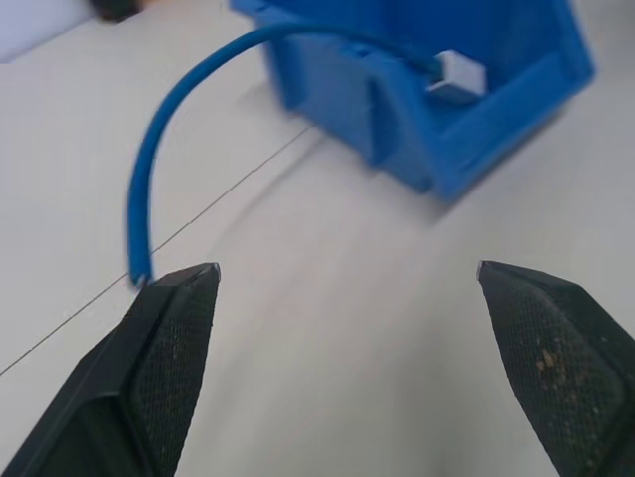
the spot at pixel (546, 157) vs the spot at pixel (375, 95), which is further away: the spot at pixel (546, 157)
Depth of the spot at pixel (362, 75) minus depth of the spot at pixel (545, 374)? 12 centimeters
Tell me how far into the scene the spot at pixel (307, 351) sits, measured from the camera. 18 centimeters
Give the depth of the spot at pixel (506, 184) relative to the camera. 22 centimeters
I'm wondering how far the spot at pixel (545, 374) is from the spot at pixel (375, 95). 15 centimeters
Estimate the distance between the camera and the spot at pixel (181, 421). 7 centimeters
